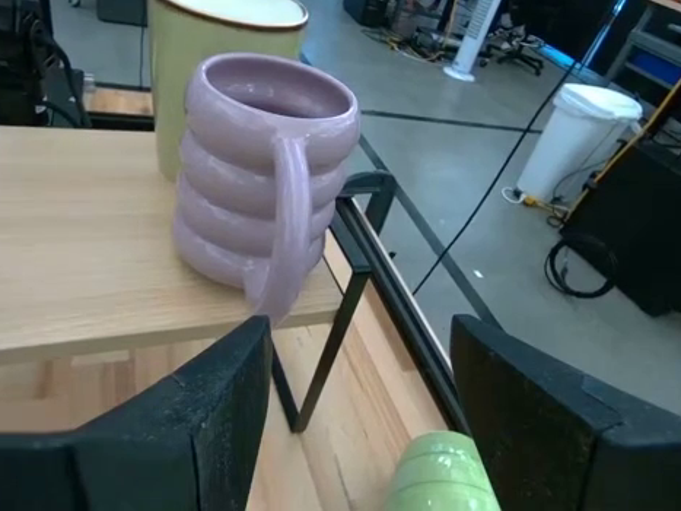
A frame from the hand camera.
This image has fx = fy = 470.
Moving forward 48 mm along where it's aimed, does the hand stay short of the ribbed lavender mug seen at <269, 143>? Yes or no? yes
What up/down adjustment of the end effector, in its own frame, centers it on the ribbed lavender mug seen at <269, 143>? Go 27 mm up.
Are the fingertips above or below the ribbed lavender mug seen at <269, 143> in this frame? In the frame, the fingertips are below the ribbed lavender mug seen at <269, 143>.
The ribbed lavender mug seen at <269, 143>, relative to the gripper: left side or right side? I'm going with left.
